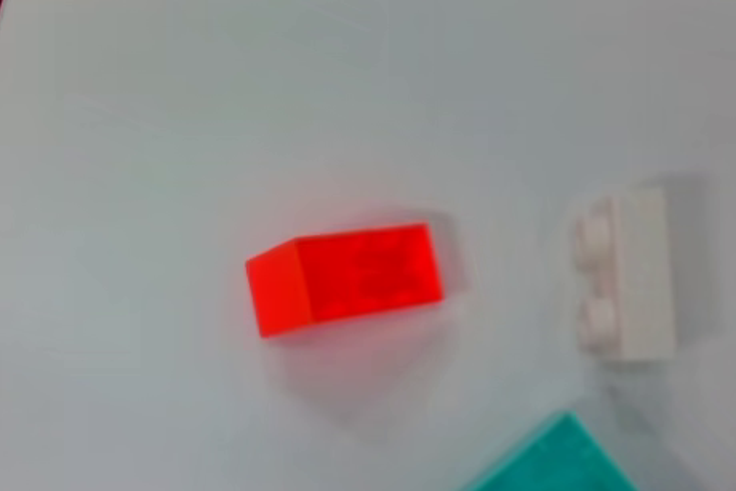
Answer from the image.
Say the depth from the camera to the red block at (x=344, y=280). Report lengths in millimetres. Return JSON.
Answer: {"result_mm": 177}
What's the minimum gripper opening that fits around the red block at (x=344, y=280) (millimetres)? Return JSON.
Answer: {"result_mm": 16}
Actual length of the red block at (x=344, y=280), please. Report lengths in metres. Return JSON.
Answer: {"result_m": 0.036}
